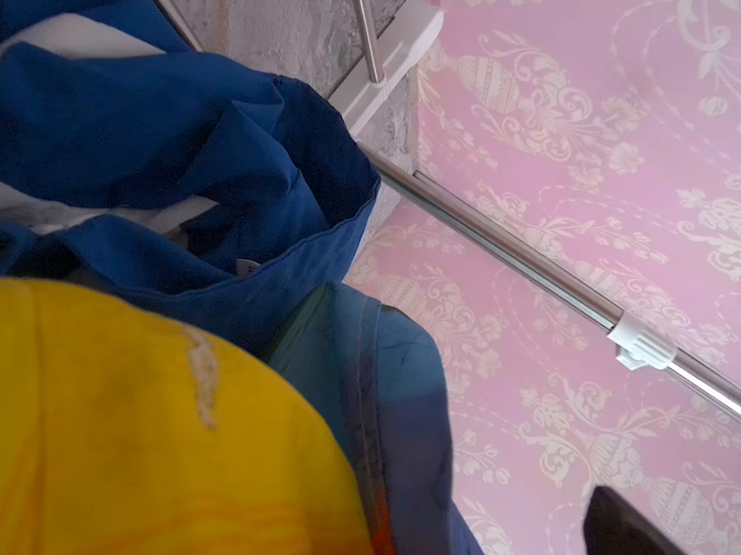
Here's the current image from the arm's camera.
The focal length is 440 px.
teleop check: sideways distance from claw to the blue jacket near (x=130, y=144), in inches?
3.9 left
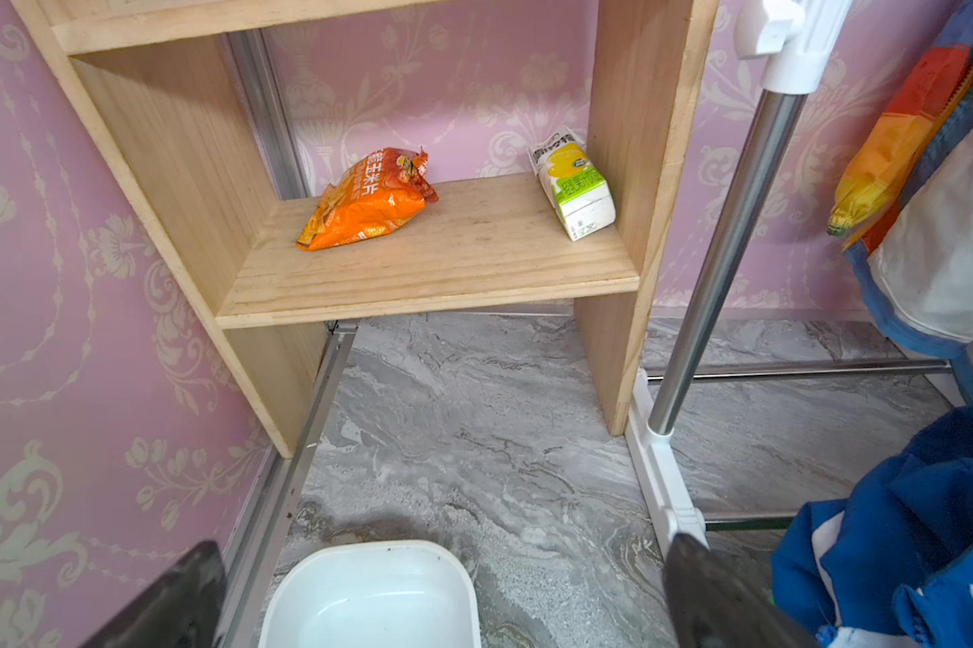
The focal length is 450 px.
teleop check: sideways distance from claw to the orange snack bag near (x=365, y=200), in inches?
3.0 left
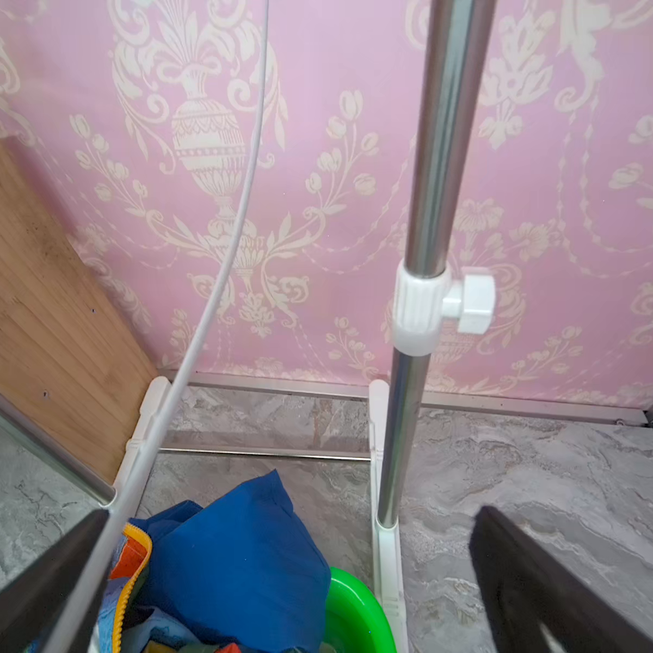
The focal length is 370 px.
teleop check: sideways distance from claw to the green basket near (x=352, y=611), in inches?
2.5 right
